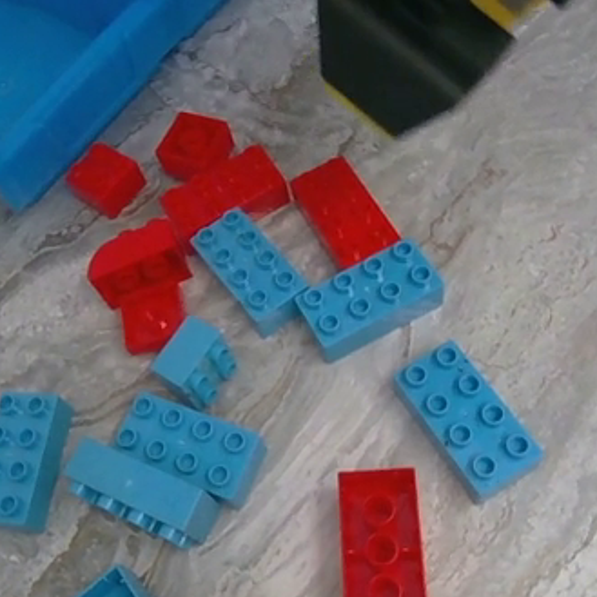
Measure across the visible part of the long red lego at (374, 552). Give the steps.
Physical span ~ 3.1 cm
Endpoints: (341, 555), (421, 550)
Span in the image = sqrt((421 - 341)**2 + (555 - 550)**2) = 80 px
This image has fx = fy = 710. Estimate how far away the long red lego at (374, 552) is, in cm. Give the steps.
Depth = focal length * physical span / span in the image = 710 * 3.1 / 80 = 27.5 cm
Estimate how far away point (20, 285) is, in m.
0.402
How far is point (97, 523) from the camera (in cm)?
33.0
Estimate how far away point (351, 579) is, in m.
0.280
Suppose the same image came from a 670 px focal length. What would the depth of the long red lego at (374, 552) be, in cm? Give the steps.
Depth = focal length * physical span / span in the image = 670 * 3.1 / 80 = 26.0 cm
